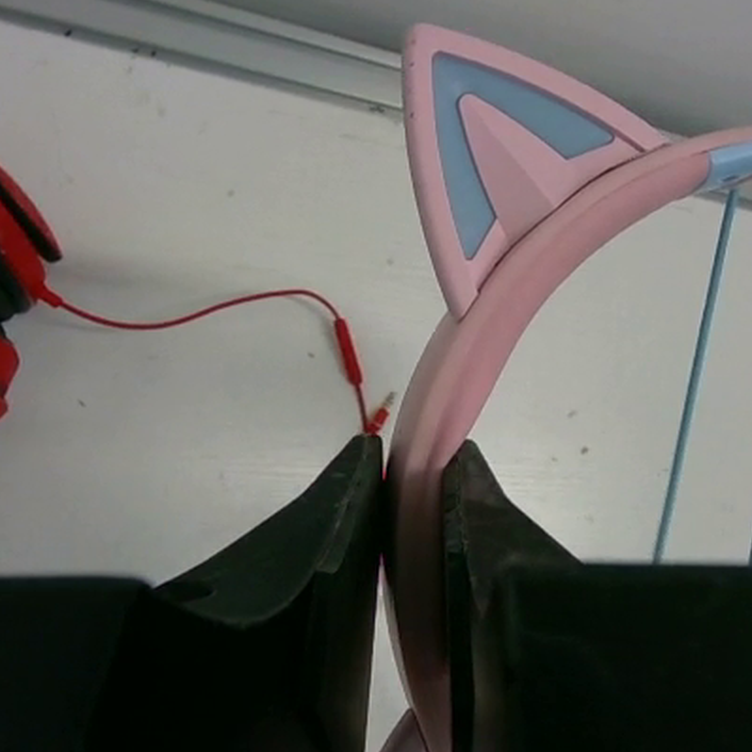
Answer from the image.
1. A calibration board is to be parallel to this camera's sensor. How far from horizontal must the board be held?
18°
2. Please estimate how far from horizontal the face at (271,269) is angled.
0°
